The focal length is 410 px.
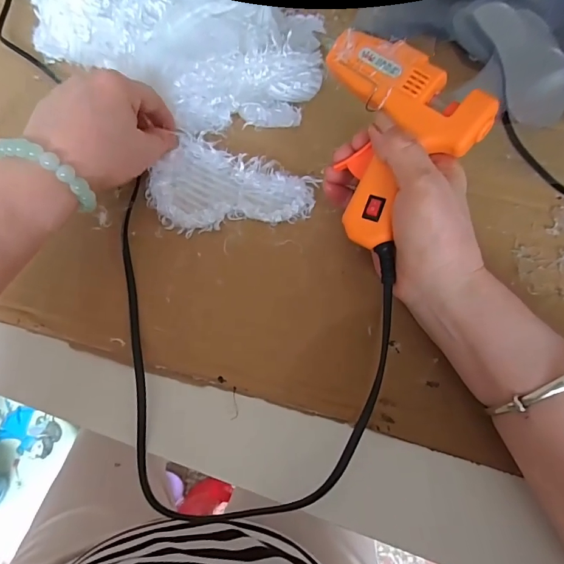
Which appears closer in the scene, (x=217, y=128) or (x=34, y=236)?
(x=34, y=236)

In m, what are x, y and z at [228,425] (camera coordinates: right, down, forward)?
(-0.052, 0.139, 0.396)

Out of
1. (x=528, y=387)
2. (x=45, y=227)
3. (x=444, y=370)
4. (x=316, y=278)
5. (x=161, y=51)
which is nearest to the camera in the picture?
(x=528, y=387)

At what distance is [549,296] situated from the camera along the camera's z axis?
0.933 ft

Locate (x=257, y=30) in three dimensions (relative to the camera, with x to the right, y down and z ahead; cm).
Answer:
(-2.1, -21.8, 35.4)

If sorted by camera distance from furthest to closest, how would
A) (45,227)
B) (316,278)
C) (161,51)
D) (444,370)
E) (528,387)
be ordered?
(161,51) → (316,278) → (444,370) → (45,227) → (528,387)

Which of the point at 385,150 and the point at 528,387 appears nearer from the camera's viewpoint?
the point at 528,387

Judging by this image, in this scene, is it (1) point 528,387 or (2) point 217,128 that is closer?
(1) point 528,387

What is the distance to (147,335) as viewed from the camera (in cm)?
27.3

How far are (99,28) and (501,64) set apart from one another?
1.103 feet

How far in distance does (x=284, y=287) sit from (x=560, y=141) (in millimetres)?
271

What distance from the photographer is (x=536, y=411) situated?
207 millimetres

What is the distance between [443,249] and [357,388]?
0.10 meters

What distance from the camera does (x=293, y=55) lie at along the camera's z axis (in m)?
0.34

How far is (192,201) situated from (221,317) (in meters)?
0.10

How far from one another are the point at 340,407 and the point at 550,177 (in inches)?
9.96

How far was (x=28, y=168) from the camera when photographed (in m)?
0.23

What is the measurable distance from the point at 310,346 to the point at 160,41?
0.893ft

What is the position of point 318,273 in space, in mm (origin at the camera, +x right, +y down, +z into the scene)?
(26, -6, 290)

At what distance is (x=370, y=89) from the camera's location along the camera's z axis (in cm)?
26.0

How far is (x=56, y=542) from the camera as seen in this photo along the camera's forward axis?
0.41 metres

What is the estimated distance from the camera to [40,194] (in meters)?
0.23

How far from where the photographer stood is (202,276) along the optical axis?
0.954ft
